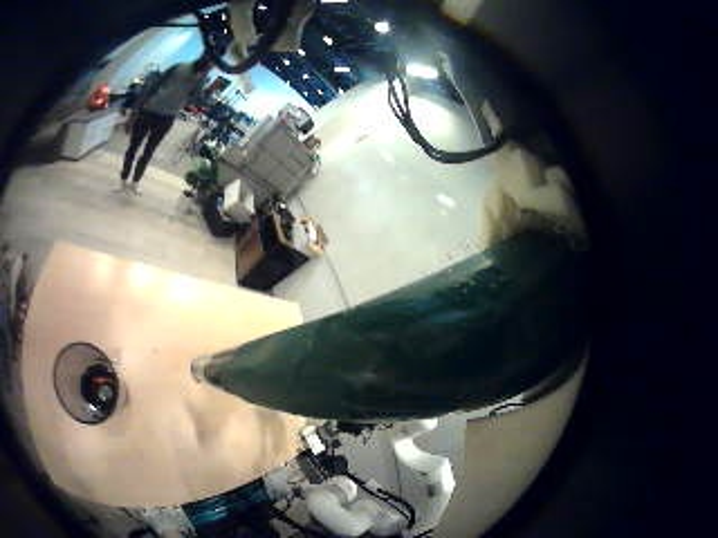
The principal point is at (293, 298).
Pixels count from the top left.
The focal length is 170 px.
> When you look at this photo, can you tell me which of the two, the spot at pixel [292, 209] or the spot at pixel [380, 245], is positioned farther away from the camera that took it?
spot at pixel [292, 209]
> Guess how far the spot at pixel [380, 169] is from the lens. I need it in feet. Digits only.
4.2
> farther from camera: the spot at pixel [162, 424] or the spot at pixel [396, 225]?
spot at pixel [396, 225]
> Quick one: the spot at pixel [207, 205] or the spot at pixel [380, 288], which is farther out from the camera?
spot at pixel [207, 205]
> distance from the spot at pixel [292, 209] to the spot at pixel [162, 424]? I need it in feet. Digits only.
7.6
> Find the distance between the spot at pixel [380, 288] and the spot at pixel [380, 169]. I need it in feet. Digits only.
4.1
